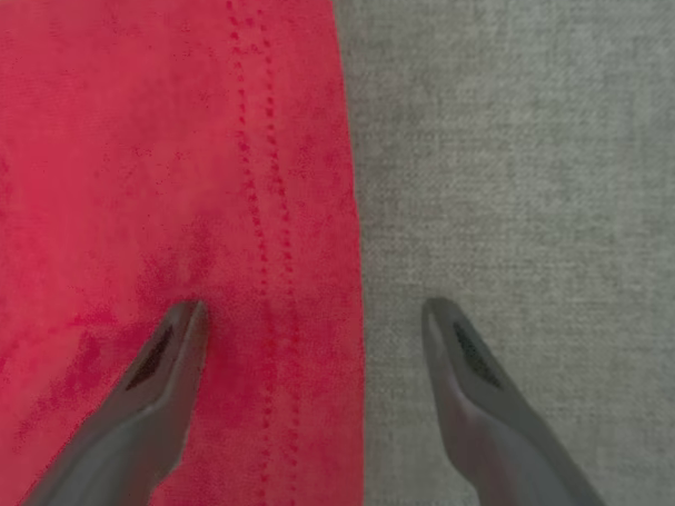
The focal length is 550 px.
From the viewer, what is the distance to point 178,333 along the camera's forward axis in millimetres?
92

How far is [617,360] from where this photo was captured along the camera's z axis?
100 millimetres

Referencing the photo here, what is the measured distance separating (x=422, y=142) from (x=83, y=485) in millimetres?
75

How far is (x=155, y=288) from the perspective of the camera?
4.01 inches

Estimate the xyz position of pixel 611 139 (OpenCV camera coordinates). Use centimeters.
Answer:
(4.8, -2.0, 9.7)

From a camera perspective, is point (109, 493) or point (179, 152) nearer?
point (109, 493)

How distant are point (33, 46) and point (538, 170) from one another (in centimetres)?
9.4

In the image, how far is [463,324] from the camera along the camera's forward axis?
0.095m

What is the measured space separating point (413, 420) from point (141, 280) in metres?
0.058

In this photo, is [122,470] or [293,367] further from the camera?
[293,367]

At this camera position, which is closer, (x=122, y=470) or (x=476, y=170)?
(x=122, y=470)

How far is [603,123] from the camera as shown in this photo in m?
0.097

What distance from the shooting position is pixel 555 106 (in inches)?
3.82

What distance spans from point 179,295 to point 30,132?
0.134 ft

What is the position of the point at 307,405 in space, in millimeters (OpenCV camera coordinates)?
(-6, 29, 103)

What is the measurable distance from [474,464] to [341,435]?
0.104 ft

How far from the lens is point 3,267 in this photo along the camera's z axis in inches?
4.06

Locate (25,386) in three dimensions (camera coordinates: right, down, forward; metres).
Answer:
(-0.059, 0.025, 0.102)

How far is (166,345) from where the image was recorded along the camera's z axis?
90 mm

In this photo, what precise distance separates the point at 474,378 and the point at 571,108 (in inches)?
2.00

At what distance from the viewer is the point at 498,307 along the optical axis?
0.330 ft
